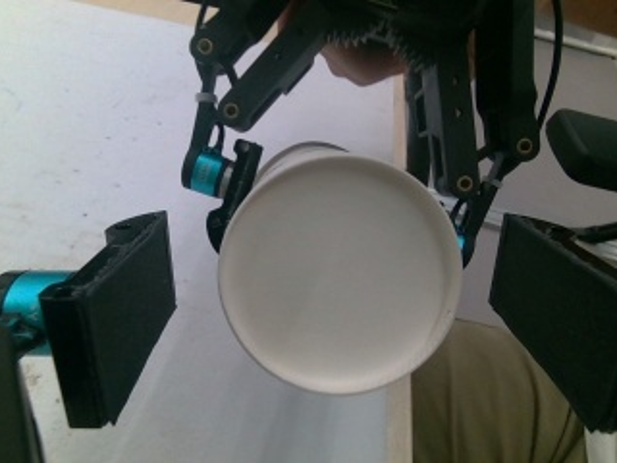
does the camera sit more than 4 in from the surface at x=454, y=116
Yes

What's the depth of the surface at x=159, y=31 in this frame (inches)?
17.7 in

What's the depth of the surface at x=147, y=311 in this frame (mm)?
89 mm

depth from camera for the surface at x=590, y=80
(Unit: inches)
88.1 in

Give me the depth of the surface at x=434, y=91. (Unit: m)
0.140 m

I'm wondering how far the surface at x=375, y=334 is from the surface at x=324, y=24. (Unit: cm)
9.7 cm

